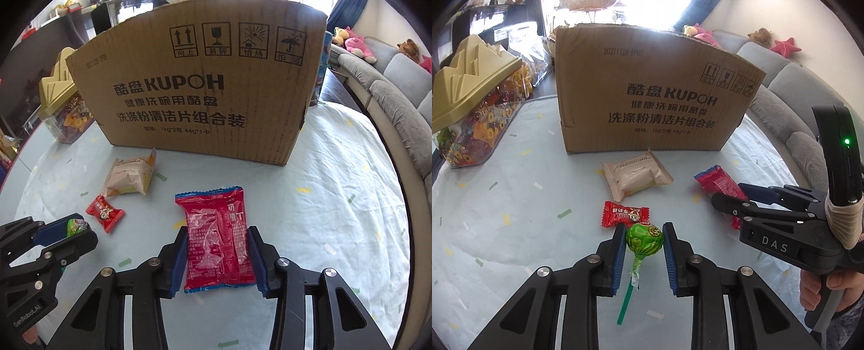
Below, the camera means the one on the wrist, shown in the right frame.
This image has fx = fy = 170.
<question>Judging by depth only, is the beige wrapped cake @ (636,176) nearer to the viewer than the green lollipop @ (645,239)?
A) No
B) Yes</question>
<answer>A) No</answer>
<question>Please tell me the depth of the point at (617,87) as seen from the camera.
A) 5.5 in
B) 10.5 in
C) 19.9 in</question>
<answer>A) 5.5 in</answer>
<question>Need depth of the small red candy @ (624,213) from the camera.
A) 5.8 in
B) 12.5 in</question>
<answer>A) 5.8 in</answer>
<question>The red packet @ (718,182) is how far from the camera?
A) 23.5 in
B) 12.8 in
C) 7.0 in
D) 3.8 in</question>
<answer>C) 7.0 in</answer>
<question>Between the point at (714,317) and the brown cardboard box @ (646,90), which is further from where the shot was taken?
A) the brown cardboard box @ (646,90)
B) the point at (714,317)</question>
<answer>A) the brown cardboard box @ (646,90)</answer>
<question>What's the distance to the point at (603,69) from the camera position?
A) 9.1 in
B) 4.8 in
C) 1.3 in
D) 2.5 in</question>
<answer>B) 4.8 in</answer>
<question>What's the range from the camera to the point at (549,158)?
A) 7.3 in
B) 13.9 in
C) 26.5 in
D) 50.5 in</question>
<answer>A) 7.3 in</answer>
